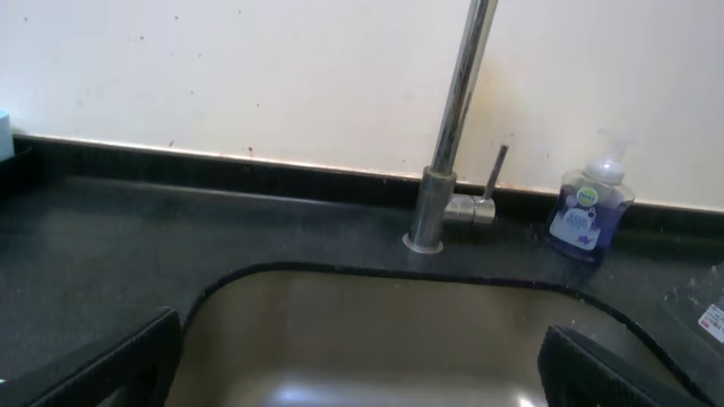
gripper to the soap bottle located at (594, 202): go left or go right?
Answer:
For the soap bottle located at (594, 202), it's right.
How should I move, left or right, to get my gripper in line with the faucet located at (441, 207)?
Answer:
Going by the photo, right.
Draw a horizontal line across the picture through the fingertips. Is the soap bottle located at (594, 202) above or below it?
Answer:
The soap bottle located at (594, 202) appears above the fingertips in the picture.
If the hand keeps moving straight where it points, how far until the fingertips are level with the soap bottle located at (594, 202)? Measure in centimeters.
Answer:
31.2 centimeters more.
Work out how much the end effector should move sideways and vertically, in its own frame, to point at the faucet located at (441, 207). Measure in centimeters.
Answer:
In the gripper frame, pointing the fingers straight at the faucet located at (441, 207) calls for a shift of 8.1 centimeters to the right and 11.1 centimeters down.
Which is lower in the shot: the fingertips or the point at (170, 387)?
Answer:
In the shot, the point at (170, 387) appears lower than the fingertips.
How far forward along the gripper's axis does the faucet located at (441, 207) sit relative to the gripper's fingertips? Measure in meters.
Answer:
The faucet located at (441, 207): 0.280 meters.
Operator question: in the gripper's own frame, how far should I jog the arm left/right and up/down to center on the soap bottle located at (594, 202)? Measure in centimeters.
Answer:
Go 26.4 centimeters to the right and 12.1 centimeters down.
